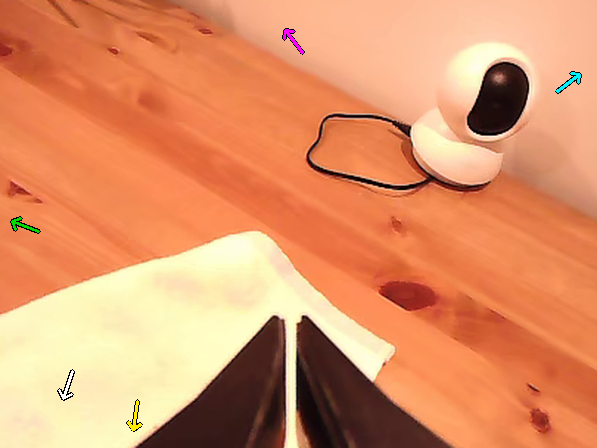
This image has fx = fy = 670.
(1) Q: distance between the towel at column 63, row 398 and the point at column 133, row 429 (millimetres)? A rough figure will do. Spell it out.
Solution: Thirty-nine millimetres
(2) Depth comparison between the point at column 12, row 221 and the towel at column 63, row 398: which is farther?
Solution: The point at column 12, row 221
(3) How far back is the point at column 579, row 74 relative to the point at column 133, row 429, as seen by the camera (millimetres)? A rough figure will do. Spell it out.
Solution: Two hundred twelve millimetres
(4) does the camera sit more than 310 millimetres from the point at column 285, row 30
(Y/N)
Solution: Y
